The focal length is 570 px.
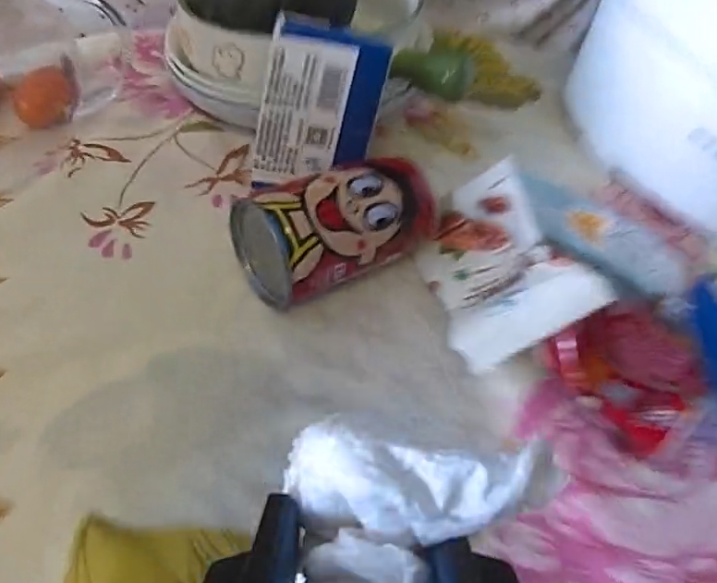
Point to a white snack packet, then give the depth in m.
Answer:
(507, 271), 0.257 m

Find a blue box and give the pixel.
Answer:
(323, 100)

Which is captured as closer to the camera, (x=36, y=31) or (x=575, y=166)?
(x=36, y=31)

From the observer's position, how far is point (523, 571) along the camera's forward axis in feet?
0.653

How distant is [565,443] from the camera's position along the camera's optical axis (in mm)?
236

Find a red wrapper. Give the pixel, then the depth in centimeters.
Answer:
(623,368), 23.2 centimeters

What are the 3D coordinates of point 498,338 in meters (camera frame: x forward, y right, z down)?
(0.236, 0.059, 0.019)

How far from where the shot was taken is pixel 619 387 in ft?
0.743

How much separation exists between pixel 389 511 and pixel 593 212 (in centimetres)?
23.6

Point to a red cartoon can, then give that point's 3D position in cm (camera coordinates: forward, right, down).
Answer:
(333, 229), at (23.5, -1.0, -2.6)

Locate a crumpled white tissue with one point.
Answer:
(401,492)

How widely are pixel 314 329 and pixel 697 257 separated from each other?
0.920ft

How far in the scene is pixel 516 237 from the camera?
10.17 inches

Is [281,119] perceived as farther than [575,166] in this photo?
No

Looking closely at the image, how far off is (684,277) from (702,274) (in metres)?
0.090

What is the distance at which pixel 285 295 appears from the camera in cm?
23.7

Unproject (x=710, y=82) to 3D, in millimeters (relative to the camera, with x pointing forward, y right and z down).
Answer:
(289, 216, -138)

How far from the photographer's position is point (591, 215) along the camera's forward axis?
287mm

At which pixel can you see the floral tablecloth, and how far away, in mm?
(162, 382), 223 mm

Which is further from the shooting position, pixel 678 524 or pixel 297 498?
pixel 678 524

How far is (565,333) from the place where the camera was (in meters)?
0.231

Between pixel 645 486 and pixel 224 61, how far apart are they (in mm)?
305

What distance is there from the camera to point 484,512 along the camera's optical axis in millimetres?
106
